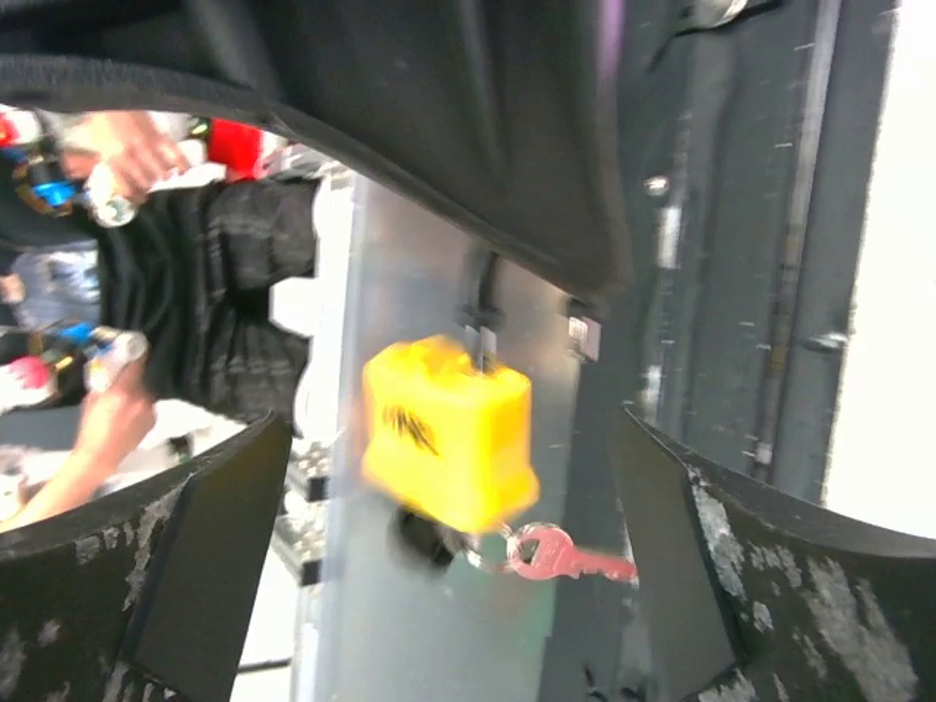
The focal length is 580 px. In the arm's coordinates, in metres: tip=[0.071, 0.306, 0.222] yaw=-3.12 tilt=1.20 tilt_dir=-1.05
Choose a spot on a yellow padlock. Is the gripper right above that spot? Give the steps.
Yellow padlock: at (446, 423)
Where the gripper would land: (448, 430)
Offset right in the image ≈ 0.012 m
Offset up in the image ≈ 0.002 m
Image right, in the arm's axes = (cos(yaw), sin(yaw)) = (cos(-3.12), sin(-3.12)) = (-1.000, -0.022)
Image up, in the arm's axes = (-sin(yaw), cos(yaw)) = (0.022, -1.000)
Move = offset right · image right + offset up · image up = 0.012 · (-1.000, -0.022) + 0.002 · (0.022, -1.000) = (-0.012, -0.002) m
New position = tip + move = (0.071, 0.306) + (-0.012, -0.002) = (0.059, 0.304) m
Length of the move = √((-0.012)² + (-0.002)²) = 0.012 m
Lined up (within 0.02 m)? 0.012 < 0.02, so yes
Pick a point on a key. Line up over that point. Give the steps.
Key: at (544, 566)
Where the gripper would land: (448, 430)
Offset right in the image ≈ 0.001 m
Offset up in the image ≈ -0.040 m
Image right, in the arm's axes = (cos(yaw), sin(yaw)) = (cos(-3.12), sin(-3.12)) = (-1.000, -0.022)
Image up, in the arm's axes = (-sin(yaw), cos(yaw)) = (0.022, -1.000)
Move = offset right · image right + offset up · image up = 0.001 · (-1.000, -0.022) + (-0.040) · (0.022, -1.000) = (-0.002, 0.040) m
New position = tip + move = (0.071, 0.306) + (-0.002, 0.040) = (0.069, 0.346) m
Length of the move = √((-0.002)² + 0.040²) = 0.040 m
Already lined up (within 0.02 m)? 0.040 ≥ 0.02, so no
